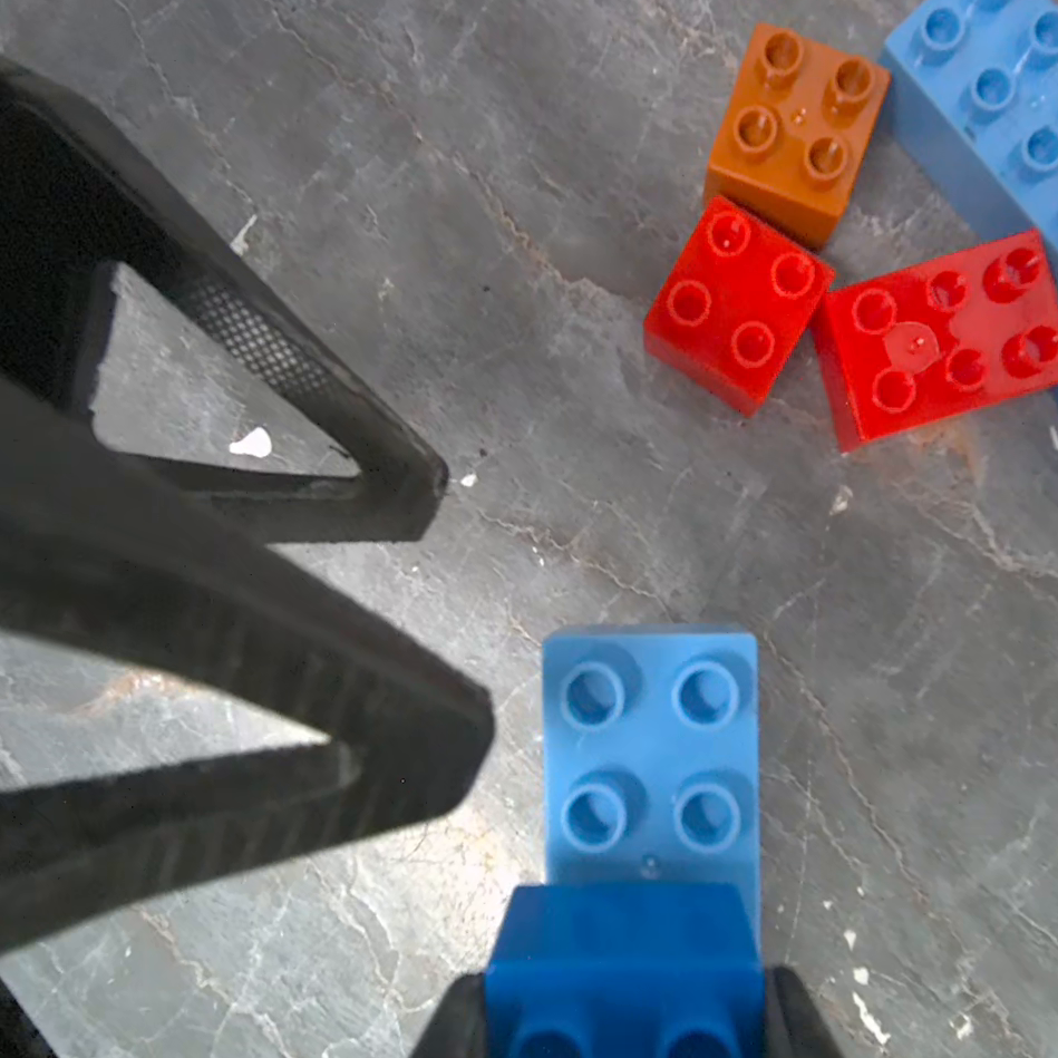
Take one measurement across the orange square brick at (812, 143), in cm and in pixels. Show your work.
Real span ≈ 3.1 cm
Edges: (726, 113), (861, 161)
Span in pixels = sqrt((861 - 726)^2 + (161 - 113)^2) = 143 px
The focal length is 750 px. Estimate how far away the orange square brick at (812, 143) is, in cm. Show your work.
Distance from the camera = focal length * real span / span in pixels = 750 * 3.1 / 143 = 16.3 cm
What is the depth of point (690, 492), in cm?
18.5
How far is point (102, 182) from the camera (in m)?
0.105
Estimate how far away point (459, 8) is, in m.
0.186
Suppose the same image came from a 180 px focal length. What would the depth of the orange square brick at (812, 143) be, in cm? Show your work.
Distance from the camera = focal length * real span / span in pixels = 180 * 3.1 / 143 = 3.9 cm
